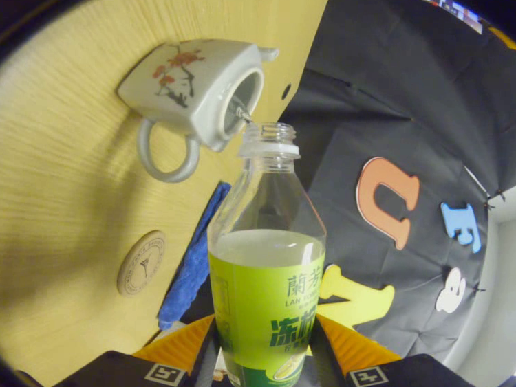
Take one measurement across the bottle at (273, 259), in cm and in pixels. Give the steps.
Real size: about 5.3 cm
Edge pixels: (209, 259), (323, 259)
Apparent size = 323 - 209 = 114 px
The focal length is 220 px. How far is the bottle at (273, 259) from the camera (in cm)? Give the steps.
Depth = focal length * real size / apparent size = 220 * 5.3 / 114 = 10.2 cm
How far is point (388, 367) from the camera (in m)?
0.060
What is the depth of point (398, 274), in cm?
70.4
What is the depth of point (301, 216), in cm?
9.9
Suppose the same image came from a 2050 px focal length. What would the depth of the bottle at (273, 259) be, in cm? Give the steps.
Depth = focal length * real size / apparent size = 2050 * 5.3 / 114 = 95.3 cm
